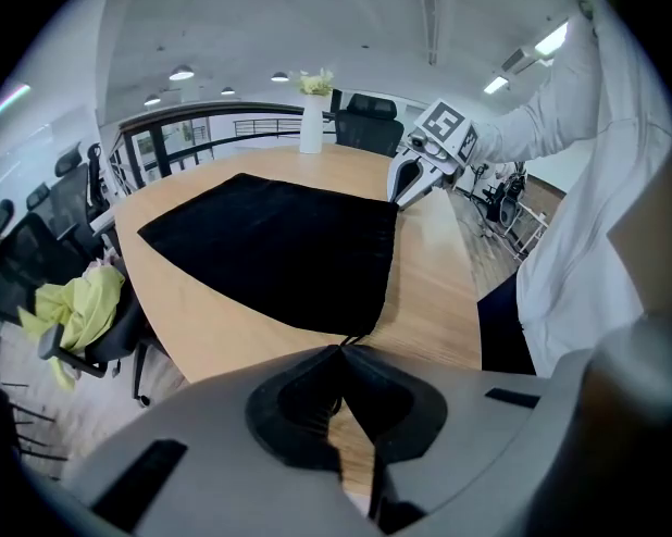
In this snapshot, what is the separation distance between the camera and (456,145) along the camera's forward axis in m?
0.17

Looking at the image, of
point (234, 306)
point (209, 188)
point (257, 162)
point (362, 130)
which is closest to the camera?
point (234, 306)

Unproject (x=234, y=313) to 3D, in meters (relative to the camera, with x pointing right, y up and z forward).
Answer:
(-0.082, -0.037, 0.118)

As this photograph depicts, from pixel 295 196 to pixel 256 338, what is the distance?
232mm

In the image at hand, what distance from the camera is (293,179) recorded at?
34.1cm

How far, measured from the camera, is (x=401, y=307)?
0.486 ft

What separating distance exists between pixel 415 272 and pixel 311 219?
0.15m

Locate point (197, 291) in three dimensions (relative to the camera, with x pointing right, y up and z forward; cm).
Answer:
(-12.6, -2.2, 12.3)

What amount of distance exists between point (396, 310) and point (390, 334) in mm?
26

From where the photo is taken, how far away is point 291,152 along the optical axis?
1.880ft

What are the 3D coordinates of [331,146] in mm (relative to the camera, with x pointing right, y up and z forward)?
(-29, 726, 836)

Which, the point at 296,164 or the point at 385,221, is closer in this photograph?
the point at 385,221

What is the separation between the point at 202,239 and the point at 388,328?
229mm

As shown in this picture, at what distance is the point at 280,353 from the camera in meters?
0.11

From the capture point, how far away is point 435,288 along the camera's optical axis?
0.17 metres

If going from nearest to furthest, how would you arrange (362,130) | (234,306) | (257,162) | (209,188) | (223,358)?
(223,358) → (234,306) → (209,188) → (257,162) → (362,130)

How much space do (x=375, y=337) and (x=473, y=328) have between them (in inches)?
4.48

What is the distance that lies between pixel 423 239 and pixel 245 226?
0.26 metres

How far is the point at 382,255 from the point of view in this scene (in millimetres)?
188

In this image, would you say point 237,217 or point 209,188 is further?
point 209,188

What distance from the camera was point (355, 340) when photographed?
12.0cm

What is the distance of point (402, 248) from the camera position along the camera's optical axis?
213mm
